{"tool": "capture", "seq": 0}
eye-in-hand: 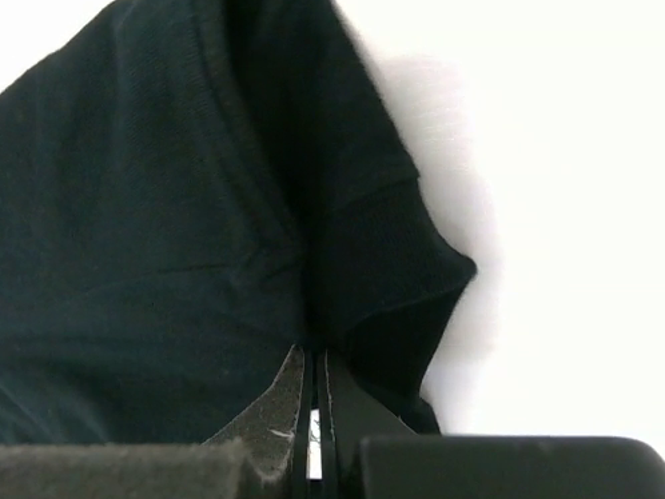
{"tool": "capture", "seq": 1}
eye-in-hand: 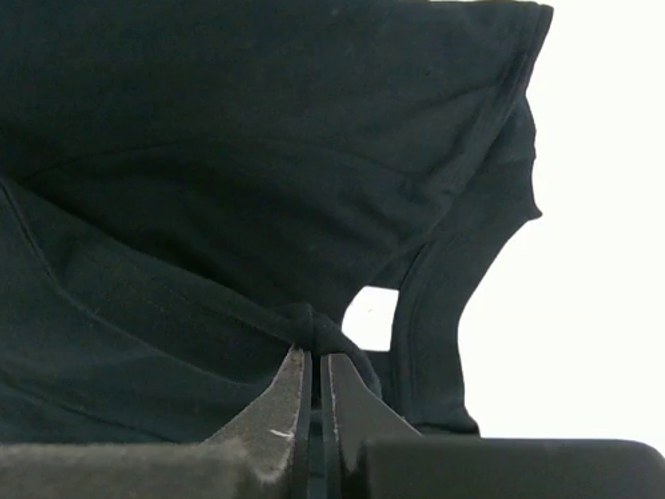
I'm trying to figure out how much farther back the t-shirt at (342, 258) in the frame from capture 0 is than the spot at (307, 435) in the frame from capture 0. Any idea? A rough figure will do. 62 mm
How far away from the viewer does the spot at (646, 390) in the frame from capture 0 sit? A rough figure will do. 127 mm
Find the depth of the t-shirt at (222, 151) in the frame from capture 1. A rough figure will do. 221 mm
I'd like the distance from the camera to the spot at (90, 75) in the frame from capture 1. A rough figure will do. 209 mm
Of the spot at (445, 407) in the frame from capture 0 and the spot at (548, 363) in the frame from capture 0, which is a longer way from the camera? the spot at (445, 407) in the frame from capture 0
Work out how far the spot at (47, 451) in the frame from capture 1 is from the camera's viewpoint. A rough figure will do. 33 mm
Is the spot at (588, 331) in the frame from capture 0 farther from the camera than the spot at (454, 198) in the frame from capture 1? no
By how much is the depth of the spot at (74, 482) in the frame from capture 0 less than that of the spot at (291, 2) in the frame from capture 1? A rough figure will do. 169 mm
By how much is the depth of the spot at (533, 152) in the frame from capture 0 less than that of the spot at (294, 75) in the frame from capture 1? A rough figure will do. 98 mm
